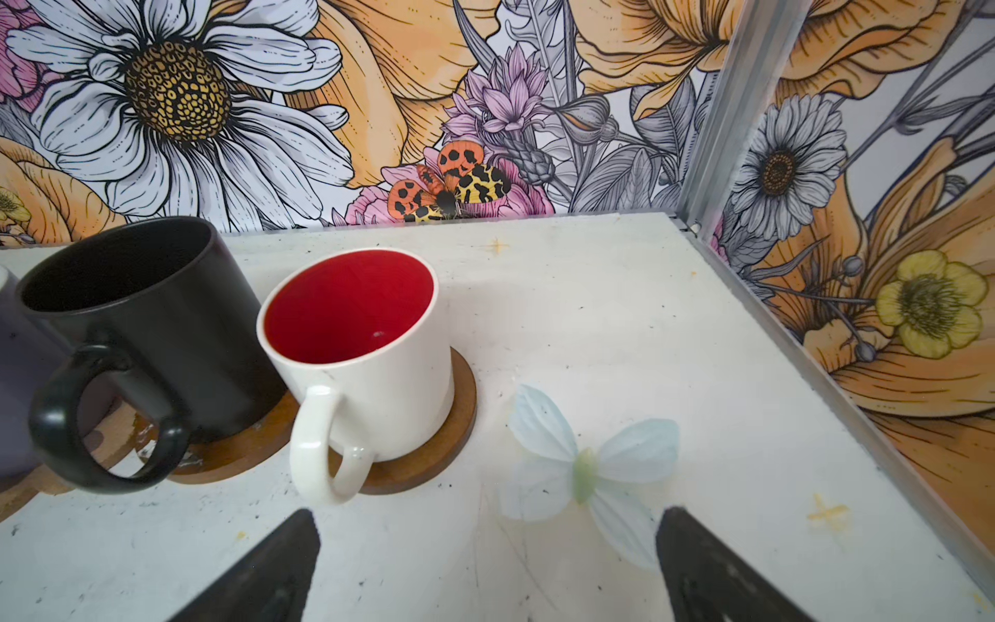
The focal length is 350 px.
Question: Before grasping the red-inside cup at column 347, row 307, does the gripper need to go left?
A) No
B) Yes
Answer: B

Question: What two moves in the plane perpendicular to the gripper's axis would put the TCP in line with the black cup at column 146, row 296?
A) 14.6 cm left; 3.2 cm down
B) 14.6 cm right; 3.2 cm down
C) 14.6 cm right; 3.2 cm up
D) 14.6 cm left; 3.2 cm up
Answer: D

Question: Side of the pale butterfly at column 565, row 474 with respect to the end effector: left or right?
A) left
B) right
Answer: B

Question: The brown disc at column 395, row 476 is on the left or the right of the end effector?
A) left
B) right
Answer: A

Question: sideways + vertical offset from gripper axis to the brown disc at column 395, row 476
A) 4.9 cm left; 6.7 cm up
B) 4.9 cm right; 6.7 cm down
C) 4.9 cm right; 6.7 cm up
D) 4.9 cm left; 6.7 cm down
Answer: D

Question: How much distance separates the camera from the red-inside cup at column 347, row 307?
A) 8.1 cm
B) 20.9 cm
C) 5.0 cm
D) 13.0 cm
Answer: B

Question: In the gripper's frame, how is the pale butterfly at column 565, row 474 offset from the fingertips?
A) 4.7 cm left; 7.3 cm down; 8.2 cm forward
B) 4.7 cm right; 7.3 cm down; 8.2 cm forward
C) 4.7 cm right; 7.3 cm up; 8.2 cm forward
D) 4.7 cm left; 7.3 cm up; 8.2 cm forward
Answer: B

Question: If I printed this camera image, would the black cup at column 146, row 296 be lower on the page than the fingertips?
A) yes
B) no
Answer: B

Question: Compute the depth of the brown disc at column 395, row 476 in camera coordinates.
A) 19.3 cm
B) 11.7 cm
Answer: A

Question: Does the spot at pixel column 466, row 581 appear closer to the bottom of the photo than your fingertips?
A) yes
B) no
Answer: A

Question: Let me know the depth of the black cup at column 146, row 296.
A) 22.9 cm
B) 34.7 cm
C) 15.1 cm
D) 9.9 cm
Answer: C

